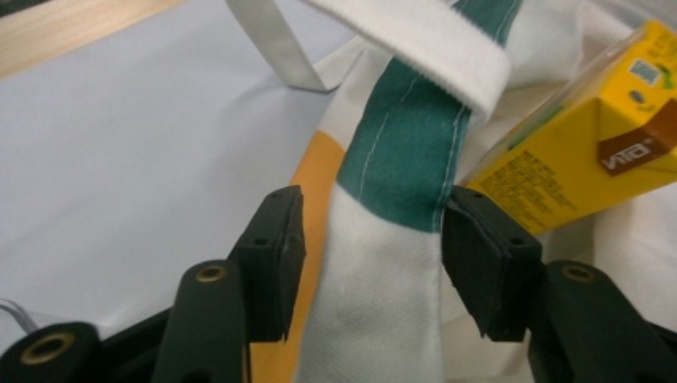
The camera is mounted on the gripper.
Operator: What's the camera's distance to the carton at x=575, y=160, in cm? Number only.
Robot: 13.6
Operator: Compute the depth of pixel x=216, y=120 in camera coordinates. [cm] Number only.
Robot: 21.7
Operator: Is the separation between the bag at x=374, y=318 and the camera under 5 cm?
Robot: nope
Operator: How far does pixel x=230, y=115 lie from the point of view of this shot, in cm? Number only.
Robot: 22.1
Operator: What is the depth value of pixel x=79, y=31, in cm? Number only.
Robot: 25.4
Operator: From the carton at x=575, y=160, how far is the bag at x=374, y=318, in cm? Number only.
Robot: 11.0
